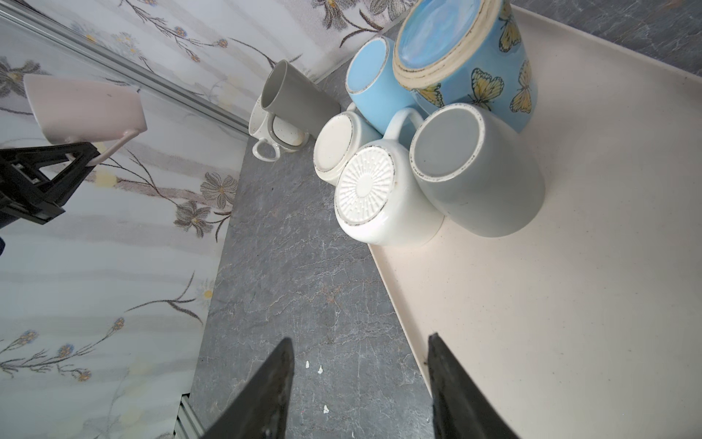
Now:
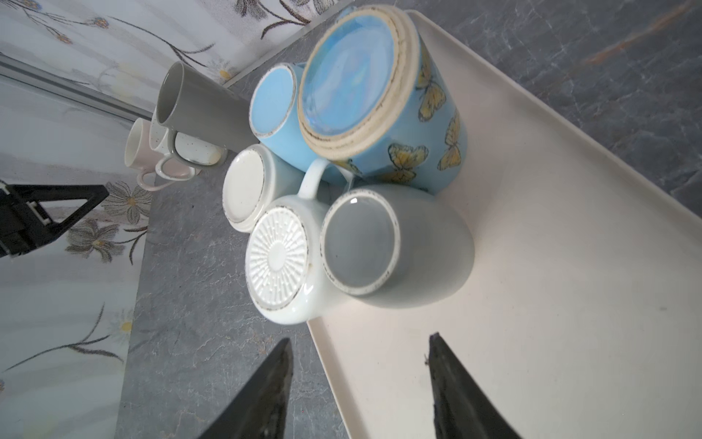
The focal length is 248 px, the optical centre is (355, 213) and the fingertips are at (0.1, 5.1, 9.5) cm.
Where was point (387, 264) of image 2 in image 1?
[473, 151]
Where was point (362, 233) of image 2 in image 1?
[450, 136]
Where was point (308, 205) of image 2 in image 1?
[392, 144]
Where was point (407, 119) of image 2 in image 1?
[490, 45]
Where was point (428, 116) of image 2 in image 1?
[506, 48]
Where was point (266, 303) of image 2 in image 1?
[354, 222]
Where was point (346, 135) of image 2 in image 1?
[439, 62]
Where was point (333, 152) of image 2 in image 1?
[426, 79]
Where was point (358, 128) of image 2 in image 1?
[450, 53]
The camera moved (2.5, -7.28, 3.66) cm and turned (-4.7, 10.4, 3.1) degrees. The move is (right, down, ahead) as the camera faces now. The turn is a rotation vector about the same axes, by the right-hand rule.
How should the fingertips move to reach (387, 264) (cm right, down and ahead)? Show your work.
Same point in image 1: (473, 151)
Lens distortion: small
Corrected for the turn = (473, 151) rotated by (4.7, -10.4, -3.1) degrees = (420, 129)
Disparity in y = 129 − 264 = -135 px
Pixels from centre = 129 − 213 = -84 px
Depth = (focal length × move down − pixels from centre × move ahead) / disparity = (248 × (-7.28) − (-84) × 3.66) / (-135) = (-1805.44 − (-307.44)) / (-135) = -1498 / (-135) = 11.1 cm
Right of the camera = (x − centre x) × depth / focal length = (387 − 355) × 11.1 / 248 = 1.4 cm
Down from the camera = (y − centre y) × depth / focal length = (264 − 213) × 11.1 / 248 = 2.3 cm
Offset = (right, down, depth) − fingertips = (1.4, 2.3, 11.1) − (0.1, 5.1, 9.5) = (1.3, -2.8, 1.6) cm
Is that point where the fingertips would close? no
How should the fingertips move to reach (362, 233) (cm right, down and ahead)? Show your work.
Same point in image 1: (450, 136)
Lens distortion: small
Corrected for the turn = (450, 136) rotated by (4.7, -10.4, -3.1) degrees = (399, 114)
Disparity in y = 114 − 233 = -119 px
Pixels from centre = 114 − 213 = -99 px
Depth = (focal length × move down − pixels from centre × move ahead) / disparity = (248 × (-7.28) − (-99) × 3.66) / (-119) = (-1805.44 − (-362.34)) / (-119) = -1443.1 / (-119) = 12.1 cm
Right of the camera = (x − centre x) × depth / focal length = (362 − 355) × 12.1 / 248 = 0.3 cm
Down from the camera = (y − centre y) × depth / focal length = (233 − 213) × 12.1 / 248 = 1.0 cm
Offset = (right, down, depth) − fingertips = (0.3, 1.0, 12.1) − (0.1, 5.1, 9.5) = (0.2, -4.1, 2.6) cm
Is that point where the fingertips would close? no
